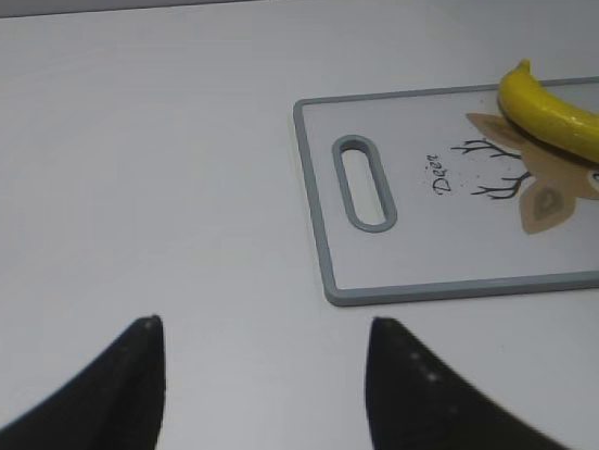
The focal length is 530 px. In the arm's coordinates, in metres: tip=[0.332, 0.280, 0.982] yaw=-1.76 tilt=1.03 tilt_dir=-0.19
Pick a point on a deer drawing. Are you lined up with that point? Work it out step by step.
Deer drawing: at (566, 177)
Going straight down, the gripper lands: below the picture
Gap right in the picture ~ 0.253 m
Gap up in the picture ~ 0.251 m
Picture right, in the arm's axes = (cos(yaw), sin(yaw)) = (cos(-1.76), sin(-1.76)) = (-0.188, -0.982)
Picture up, in the arm's axes = (-sin(yaw), cos(yaw)) = (0.982, -0.188)
Move = gap right * picture right + gap up * picture up = 0.253 * (-0.188, -0.982) + 0.251 * (0.982, -0.188) = (0.199, -0.296) m
Goal = tip + move = (0.332, 0.280) + (0.199, -0.296) = (0.531, -0.016) m
Distance to move = sqrt(0.199**2 + (-0.296)**2) = 0.357 m
Lined up (within 0.02 m)? 0.357 >= 0.02, so no
